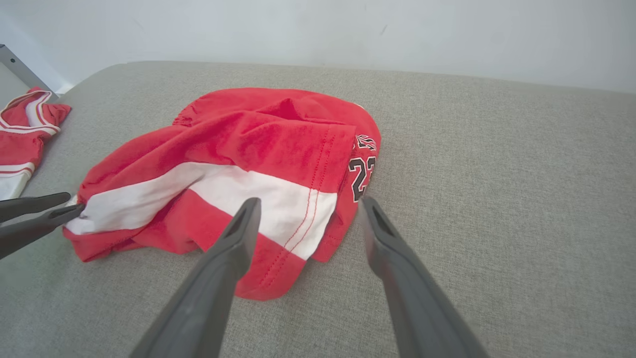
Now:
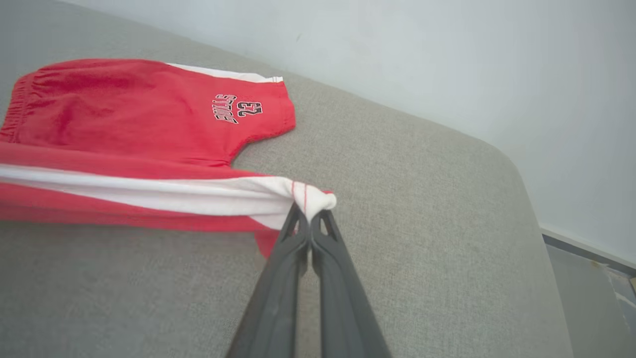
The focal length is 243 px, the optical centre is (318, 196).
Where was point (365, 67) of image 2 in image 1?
[479, 38]
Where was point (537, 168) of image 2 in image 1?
out of view
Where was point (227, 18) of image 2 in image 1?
[299, 30]
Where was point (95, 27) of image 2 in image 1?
[178, 79]
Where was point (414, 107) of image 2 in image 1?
[555, 73]
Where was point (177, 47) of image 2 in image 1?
[262, 78]
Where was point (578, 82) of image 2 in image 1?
out of view
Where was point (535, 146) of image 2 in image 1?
out of view
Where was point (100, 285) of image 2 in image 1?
out of view
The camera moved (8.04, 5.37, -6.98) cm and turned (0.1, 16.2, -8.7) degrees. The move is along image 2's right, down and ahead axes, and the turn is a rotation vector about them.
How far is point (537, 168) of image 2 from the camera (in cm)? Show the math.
Match in image 1: out of view, so can't triangulate
Estimated depth ~ 58.2 cm
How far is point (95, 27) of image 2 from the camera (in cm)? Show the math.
Match in image 1: (178, 79)
Lens distortion: too large to triangulate
Estimated depth ~ 36.0 cm
